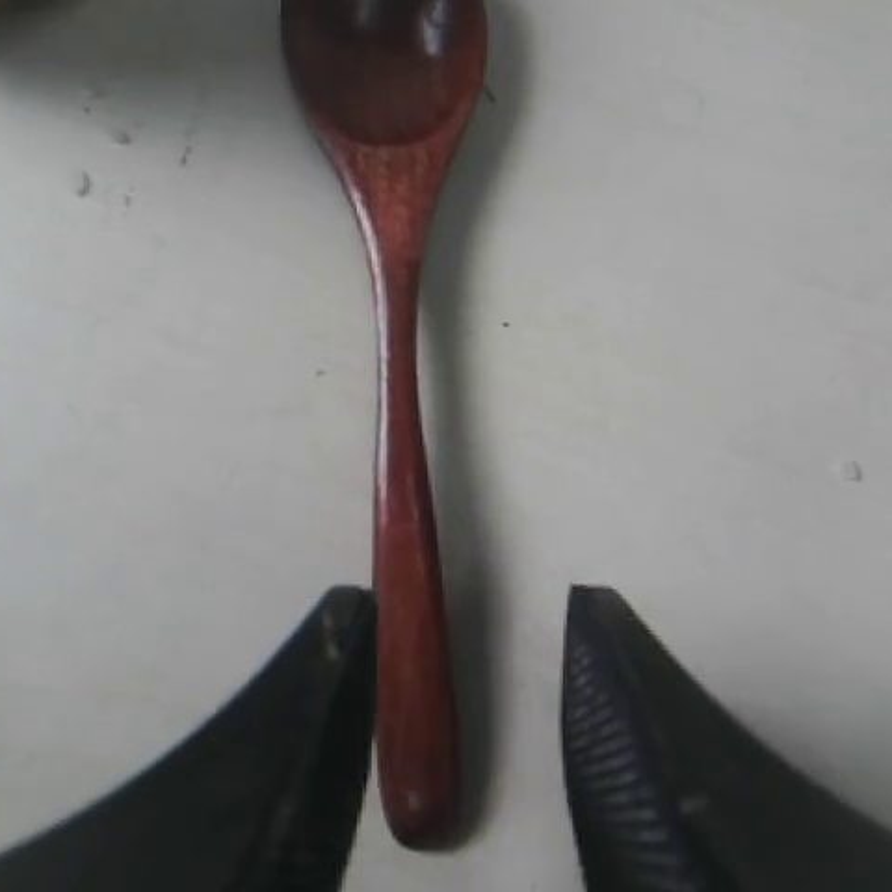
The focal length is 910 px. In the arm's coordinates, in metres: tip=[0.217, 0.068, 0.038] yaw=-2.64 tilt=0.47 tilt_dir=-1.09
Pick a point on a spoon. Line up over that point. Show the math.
Spoon: at (385, 73)
Going straight down, the gripper lands at: (469, 607)
Error right in the image: about -0.018 m
Error up in the image: about 0.102 m
Image right, in the arm's axes = (cos(yaw), sin(yaw)) = (cos(-2.64), sin(-2.64)) = (-0.877, -0.481)
Image up, in the arm's axes = (-sin(yaw), cos(yaw)) = (0.481, -0.877)
Move = error right * image right + error up * image up = -0.018 * (-0.877, -0.481) + 0.102 * (0.481, -0.877) = (0.065, -0.081) m
Goal = tip + move = (0.217, 0.068) + (0.065, -0.081) = (0.282, -0.013) m
Distance to move = sqrt(0.065^2 + (-0.081)^2) = 0.104 m
Lined up to begin with (within 0.02 m)? 0.104 >= 0.02, so no
